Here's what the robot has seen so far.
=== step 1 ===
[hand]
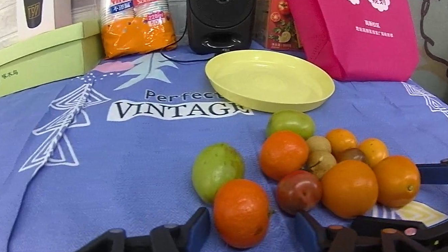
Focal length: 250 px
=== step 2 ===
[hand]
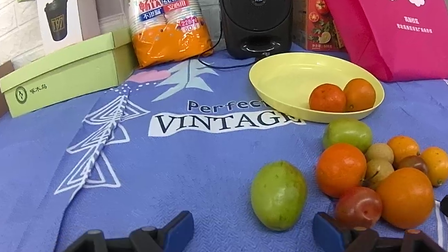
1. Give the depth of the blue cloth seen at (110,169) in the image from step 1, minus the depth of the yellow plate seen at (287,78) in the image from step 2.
-6 inches.
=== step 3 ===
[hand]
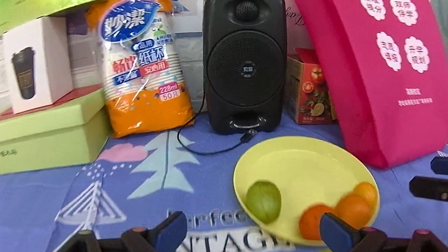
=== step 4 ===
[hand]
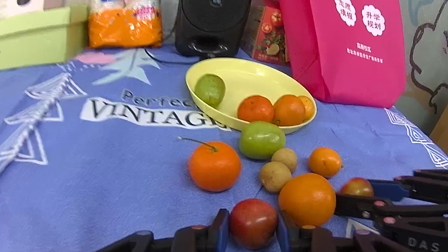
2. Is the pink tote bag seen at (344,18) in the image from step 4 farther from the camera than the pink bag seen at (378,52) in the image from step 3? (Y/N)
Y.
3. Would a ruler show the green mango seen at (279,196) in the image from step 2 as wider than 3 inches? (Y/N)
N.
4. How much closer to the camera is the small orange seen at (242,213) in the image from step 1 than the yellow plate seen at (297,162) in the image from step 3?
9 inches.
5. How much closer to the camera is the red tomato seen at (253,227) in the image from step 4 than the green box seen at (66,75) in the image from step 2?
7 inches.
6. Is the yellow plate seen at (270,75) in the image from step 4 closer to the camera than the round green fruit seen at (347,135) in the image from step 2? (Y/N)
N.
